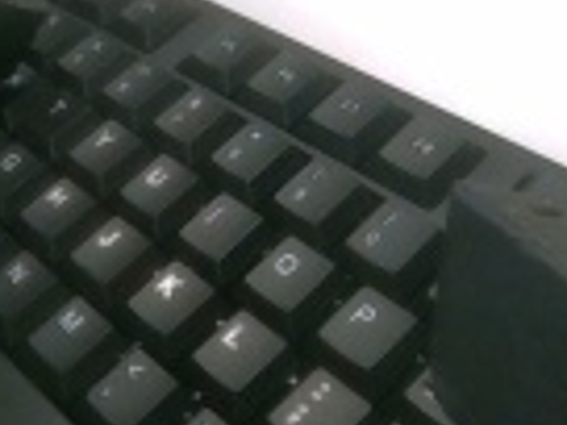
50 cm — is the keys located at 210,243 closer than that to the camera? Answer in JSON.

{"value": true}

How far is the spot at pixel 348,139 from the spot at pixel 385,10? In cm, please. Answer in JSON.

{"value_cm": 7.6}

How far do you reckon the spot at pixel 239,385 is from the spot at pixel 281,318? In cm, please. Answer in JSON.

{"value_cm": 1.7}

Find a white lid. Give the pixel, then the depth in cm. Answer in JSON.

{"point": null, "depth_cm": null}

